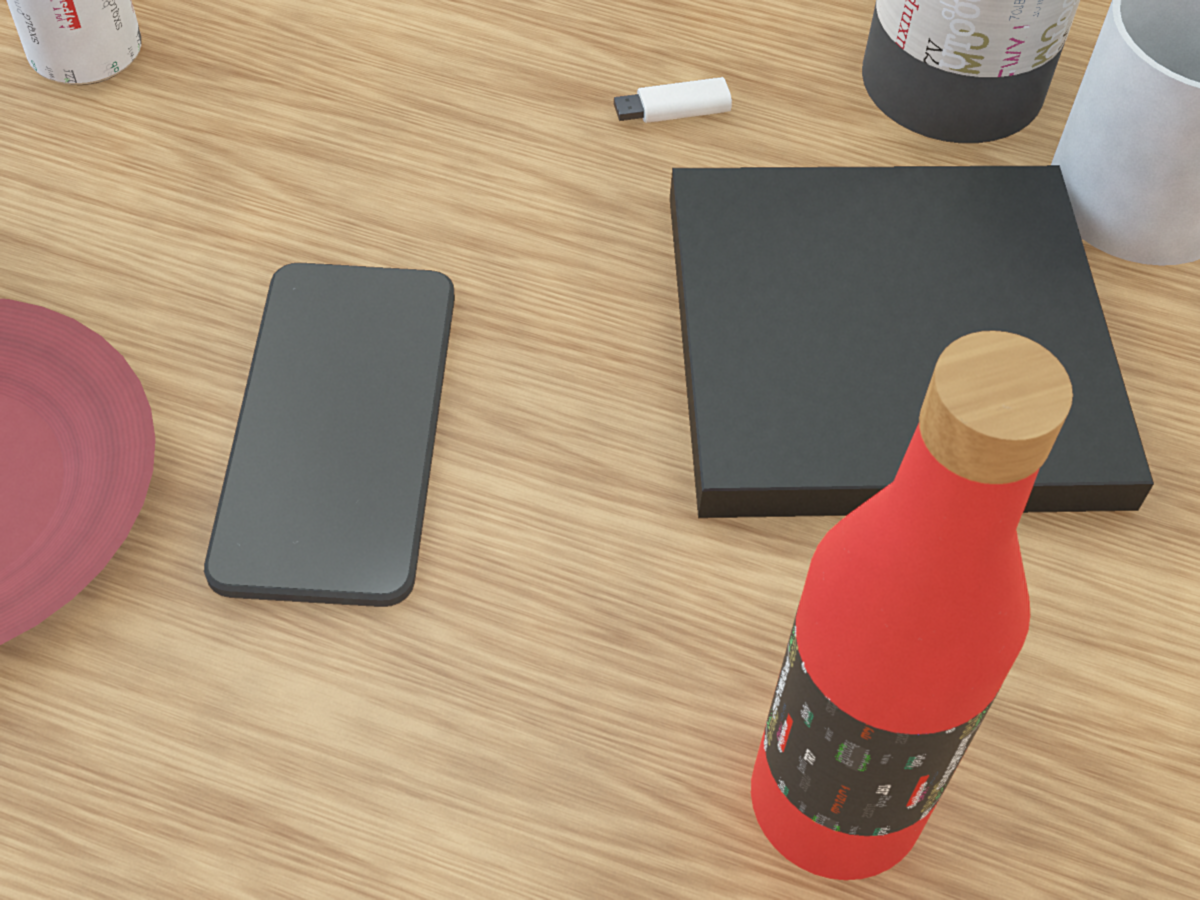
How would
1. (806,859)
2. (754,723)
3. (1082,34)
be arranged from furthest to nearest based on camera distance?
1. (1082,34)
2. (754,723)
3. (806,859)

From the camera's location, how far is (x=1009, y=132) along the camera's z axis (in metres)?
0.710

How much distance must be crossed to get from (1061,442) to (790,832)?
0.640 feet

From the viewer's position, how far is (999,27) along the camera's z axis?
65.4 centimetres

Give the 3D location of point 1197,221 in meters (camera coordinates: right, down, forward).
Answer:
(0.253, -0.097, 0.647)

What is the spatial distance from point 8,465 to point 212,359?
0.089 meters

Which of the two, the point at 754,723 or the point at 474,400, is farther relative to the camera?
the point at 474,400

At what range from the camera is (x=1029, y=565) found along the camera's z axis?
0.579 meters

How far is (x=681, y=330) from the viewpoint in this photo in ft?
2.092

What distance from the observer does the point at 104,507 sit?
22.30 inches

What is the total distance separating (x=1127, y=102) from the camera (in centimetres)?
61.7

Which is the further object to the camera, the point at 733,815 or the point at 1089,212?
the point at 1089,212

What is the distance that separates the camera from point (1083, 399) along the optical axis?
0.599 meters

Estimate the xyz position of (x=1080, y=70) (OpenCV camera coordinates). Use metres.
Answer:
(0.233, -0.184, 0.741)

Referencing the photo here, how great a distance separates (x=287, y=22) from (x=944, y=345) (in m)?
0.359

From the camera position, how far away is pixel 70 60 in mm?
697

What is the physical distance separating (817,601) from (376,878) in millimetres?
192
